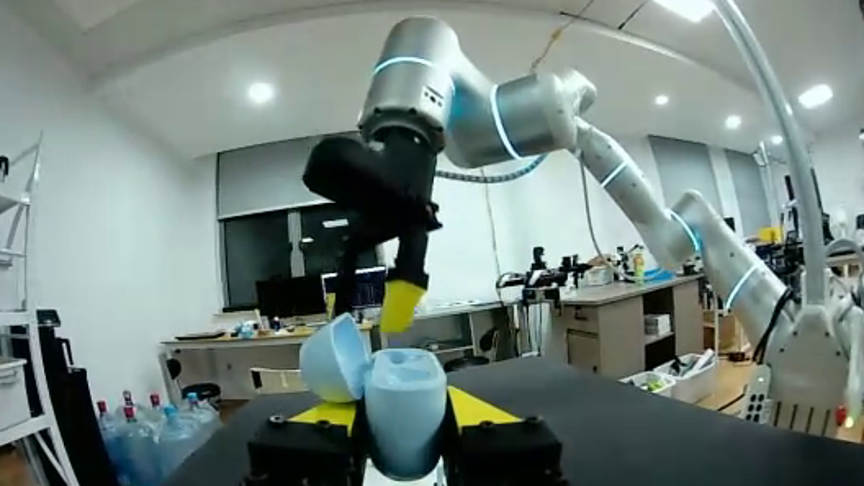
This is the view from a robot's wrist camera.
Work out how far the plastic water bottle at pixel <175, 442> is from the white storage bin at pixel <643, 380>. 2366 mm.
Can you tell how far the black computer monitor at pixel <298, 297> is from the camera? 2702 mm.
